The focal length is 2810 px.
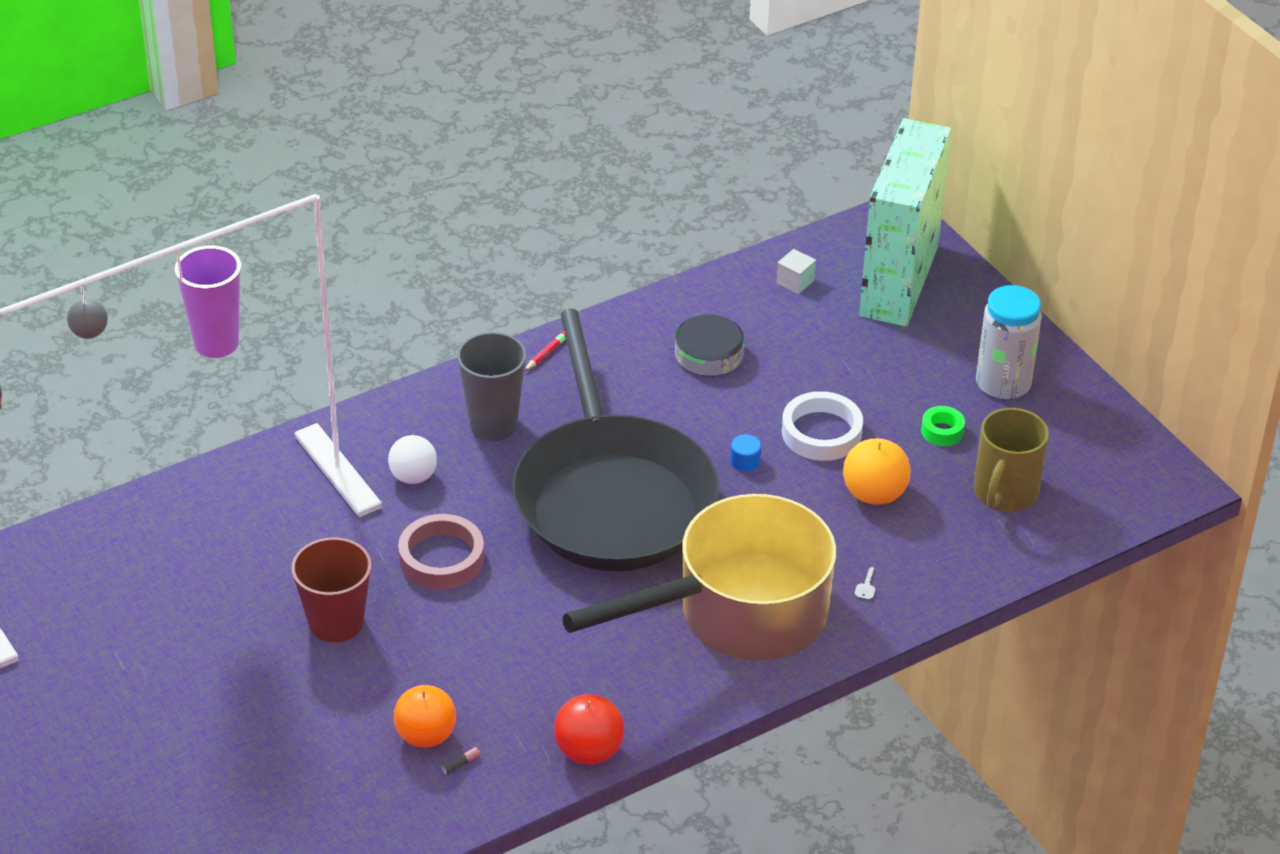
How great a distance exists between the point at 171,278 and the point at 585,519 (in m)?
1.899

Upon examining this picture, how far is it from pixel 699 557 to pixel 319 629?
1.436 feet

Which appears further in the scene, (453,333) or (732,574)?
(453,333)

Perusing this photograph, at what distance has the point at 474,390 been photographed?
3317 millimetres

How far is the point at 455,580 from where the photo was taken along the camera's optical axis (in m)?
3.193

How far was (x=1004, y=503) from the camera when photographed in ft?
10.814

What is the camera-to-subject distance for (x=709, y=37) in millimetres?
5538

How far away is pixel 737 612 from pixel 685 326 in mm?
526

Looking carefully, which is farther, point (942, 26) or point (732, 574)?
point (942, 26)

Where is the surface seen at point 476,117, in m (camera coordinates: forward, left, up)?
(5.335, 0.310, 0.587)

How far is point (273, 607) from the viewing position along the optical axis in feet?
10.409

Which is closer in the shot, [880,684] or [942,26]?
[942,26]

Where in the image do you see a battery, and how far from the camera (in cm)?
[460,761], 300.0 cm

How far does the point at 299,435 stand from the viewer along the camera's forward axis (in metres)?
3.363

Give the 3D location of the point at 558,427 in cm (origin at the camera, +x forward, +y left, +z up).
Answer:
(333.2, 9.7, -0.1)

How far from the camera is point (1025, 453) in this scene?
3.241m

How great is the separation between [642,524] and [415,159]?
6.888ft

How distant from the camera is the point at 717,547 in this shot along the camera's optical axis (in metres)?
3.217
